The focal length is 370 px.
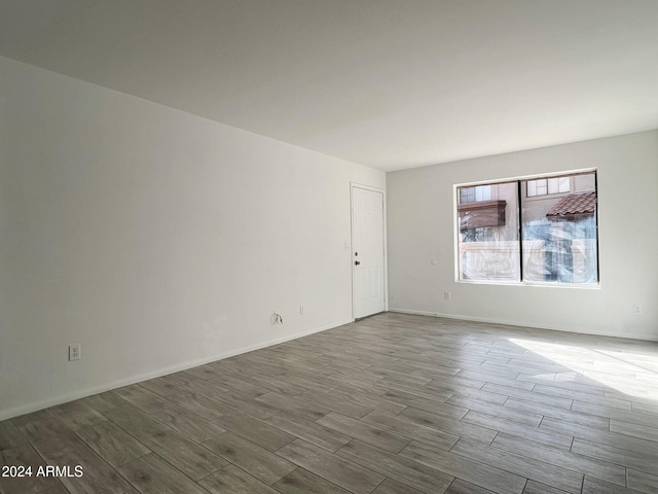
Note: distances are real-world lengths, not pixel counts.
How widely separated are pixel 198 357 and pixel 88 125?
2.38m

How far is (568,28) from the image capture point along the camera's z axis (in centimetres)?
238

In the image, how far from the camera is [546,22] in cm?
232

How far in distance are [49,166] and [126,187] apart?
22.7 inches

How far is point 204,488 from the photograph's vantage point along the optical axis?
1.84 metres

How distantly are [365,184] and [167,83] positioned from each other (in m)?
3.78

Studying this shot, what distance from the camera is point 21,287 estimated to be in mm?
2709

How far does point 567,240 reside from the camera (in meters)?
5.24

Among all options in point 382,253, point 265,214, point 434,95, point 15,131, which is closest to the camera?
point 15,131

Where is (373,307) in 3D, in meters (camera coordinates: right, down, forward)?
(0.79, 1.06, 6.47)

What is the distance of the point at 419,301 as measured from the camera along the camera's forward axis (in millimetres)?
6473

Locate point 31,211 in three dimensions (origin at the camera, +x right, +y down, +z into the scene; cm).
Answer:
(-223, -27, 277)

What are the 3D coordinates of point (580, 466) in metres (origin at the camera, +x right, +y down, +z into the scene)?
(1.35, 1.18, 1.98)

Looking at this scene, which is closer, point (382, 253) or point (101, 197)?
point (101, 197)

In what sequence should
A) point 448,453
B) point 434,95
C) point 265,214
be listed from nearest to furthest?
point 448,453 < point 434,95 < point 265,214

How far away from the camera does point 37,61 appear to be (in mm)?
2727

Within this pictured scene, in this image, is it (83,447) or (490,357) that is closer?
(83,447)

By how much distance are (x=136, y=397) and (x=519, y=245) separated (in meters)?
5.36

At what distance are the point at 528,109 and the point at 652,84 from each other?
959mm

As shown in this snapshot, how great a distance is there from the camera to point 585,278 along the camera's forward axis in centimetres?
509

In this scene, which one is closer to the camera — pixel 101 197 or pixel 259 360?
pixel 101 197

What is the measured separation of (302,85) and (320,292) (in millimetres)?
2994

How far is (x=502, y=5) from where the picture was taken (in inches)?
84.8
